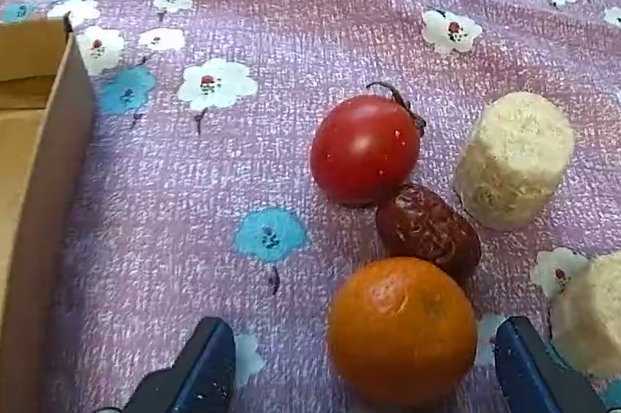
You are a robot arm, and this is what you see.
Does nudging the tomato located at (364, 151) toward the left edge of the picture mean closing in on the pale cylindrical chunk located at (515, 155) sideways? no
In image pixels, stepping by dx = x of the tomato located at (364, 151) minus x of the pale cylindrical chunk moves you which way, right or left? left
